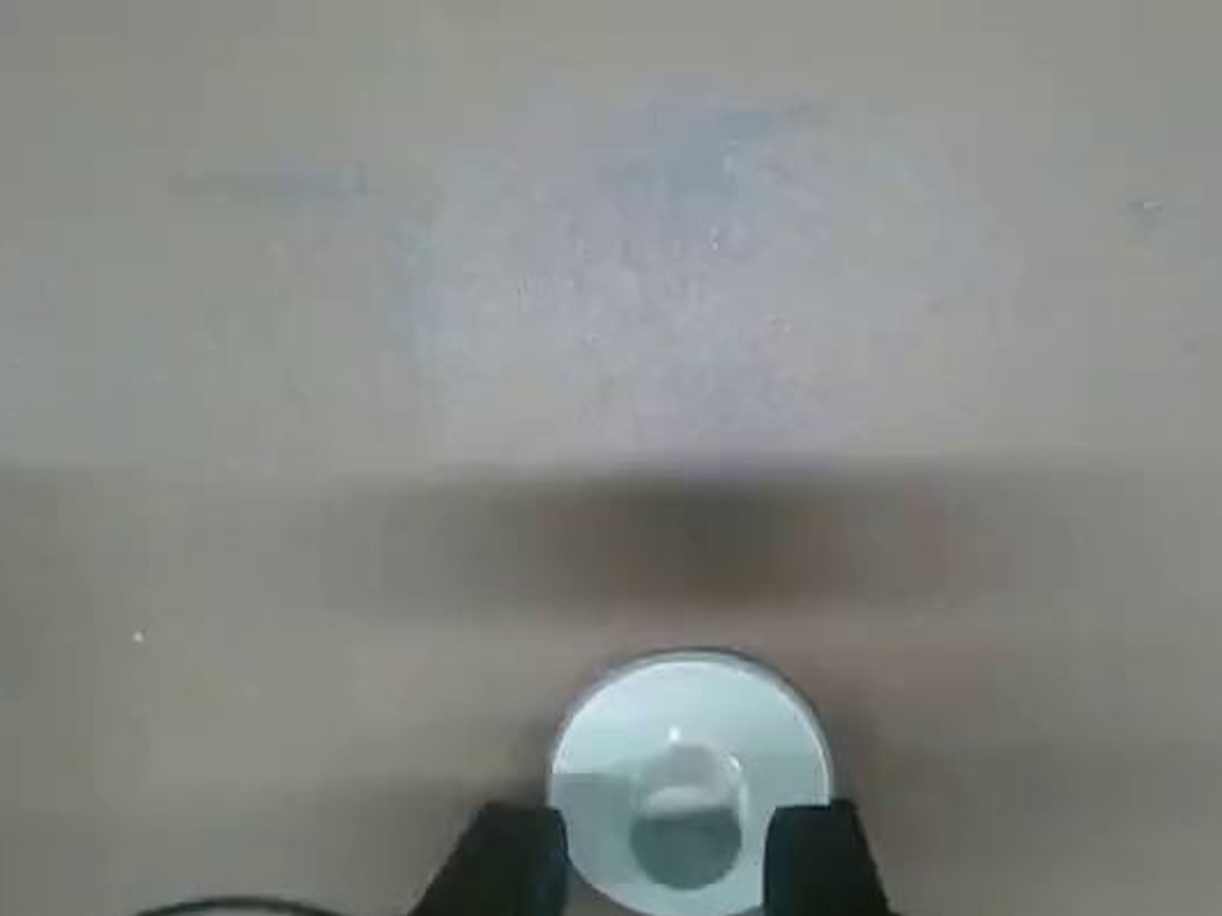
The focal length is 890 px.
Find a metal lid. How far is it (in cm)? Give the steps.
Pixel: (691, 749)
Edges: (603, 895), (763, 667)
Span in pixels = √((763 − 603)² + (895 − 667)²) = 279 px
Physical span ≈ 6.2 cm
Depth = focal length × physical span ÷ span in pixels = 890 × 6.2 ÷ 279 = 19.8 cm
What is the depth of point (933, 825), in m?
0.20
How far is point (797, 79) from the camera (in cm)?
17.5
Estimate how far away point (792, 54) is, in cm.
17.4
